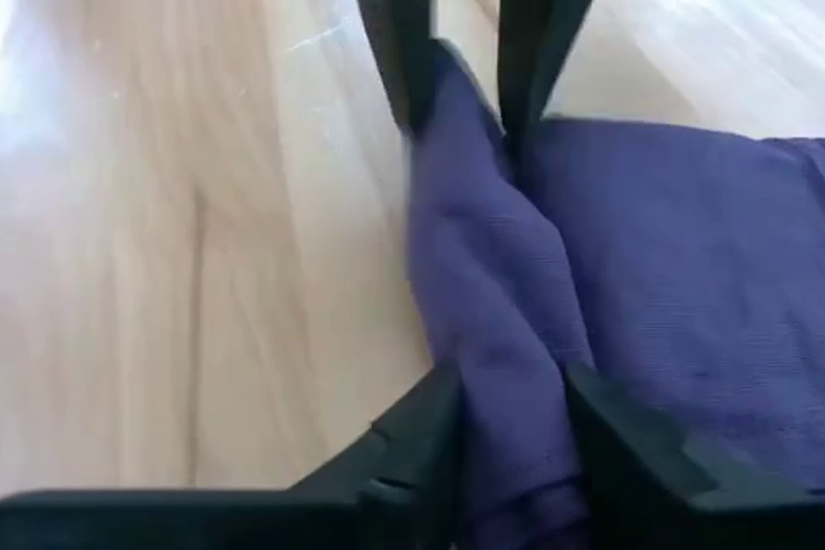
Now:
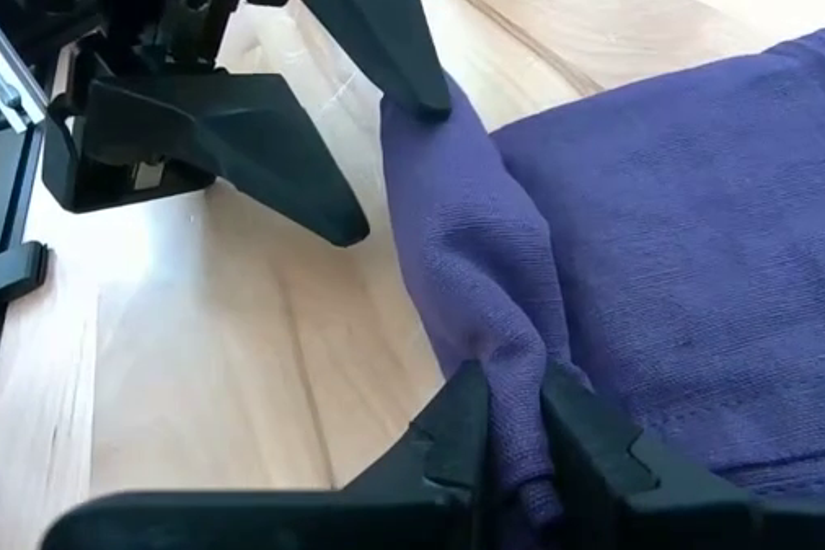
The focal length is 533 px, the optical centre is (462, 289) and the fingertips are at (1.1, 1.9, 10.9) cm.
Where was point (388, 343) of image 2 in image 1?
[298, 295]
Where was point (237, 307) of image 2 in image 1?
[135, 208]
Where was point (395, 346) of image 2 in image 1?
[304, 301]
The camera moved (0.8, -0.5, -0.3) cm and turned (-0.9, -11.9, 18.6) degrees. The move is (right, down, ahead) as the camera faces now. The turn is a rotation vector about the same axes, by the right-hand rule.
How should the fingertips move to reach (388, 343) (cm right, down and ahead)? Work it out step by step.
Same point in image 1: (298, 295)
Lens distortion: small
Without the rotation = (298, 295) rotated by (0.9, 11.9, -18.6) degrees = (420, 319)
Parallax in x = 420 − 388 = 32 px
Pixels from centre = 420 − 462 = -42 px
Depth = (focal length × move right − pixels from centre × move ahead) ÷ parallax = (533 × 0.8 − (-42) × (-0.3)) ÷ 32 = (426.4 − 12.6) ÷ 32 = 413.8 ÷ 32 = 12.9 cm
Right of the camera = (x − centre x) × depth ÷ focal length = (388 − 462) × 12.9 ÷ 533 = -1.8 cm
Down from the camera = (y − centre y) × depth ÷ focal length = (343 − 289) × 12.9 ÷ 533 = 1.3 cm
Offset = (right, down, depth) − fingertips = (-1.8, 1.3, 12.9) − (1.1, 1.9, 10.9) = (-2.9, -0.6, 2.0) cm
Is that point where the fingertips would close? no
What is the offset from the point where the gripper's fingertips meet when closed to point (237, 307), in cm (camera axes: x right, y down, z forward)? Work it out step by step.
Same point in image 1: (135, 208)
Lens distortion: small
Without the rotation = (135, 208) rotated by (0.9, 11.9, -18.6) degrees = (261, 289)
Parallax in x = 261 − 237 = 24 px
Pixels from centre = 261 − 462 = -201 px
Depth = (focal length × move right − pixels from centre × move ahead) ÷ parallax = (533 × 0.8 − (-201) × (-0.3)) ÷ 24 = (426.4 − 60.3) ÷ 24 = 366.1 ÷ 24 = 15.3 cm
Right of the camera = (x − centre x) × depth ÷ focal length = (237 − 462) × 15.3 ÷ 533 = -6.5 cm
Down from the camera = (y − centre y) × depth ÷ focal length = (307 − 289) × 15.3 ÷ 533 = 0.5 cm
Offset = (right, down, depth) − fingertips = (-6.5, 0.5, 15.3) − (1.1, 1.9, 10.9) = (-7.6, -1.4, 4.4) cm
Is that point where the fingertips would close? no
